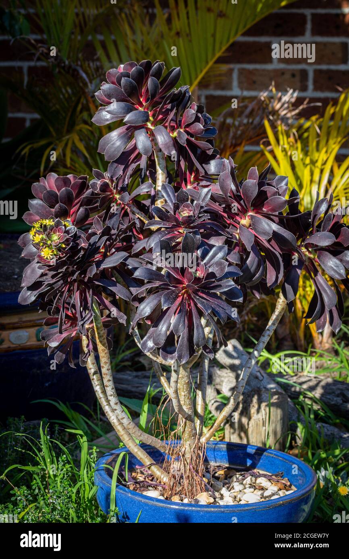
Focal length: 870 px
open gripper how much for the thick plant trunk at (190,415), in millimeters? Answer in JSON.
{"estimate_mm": 24}
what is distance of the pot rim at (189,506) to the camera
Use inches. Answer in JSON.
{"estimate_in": 58.5}
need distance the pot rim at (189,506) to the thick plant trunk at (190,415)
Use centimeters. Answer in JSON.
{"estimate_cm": 20.9}
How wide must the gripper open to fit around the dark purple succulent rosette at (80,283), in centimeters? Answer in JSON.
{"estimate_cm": 23.9}
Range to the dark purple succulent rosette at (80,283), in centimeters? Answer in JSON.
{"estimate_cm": 151.6}
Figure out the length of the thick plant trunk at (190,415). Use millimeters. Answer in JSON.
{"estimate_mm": 186}
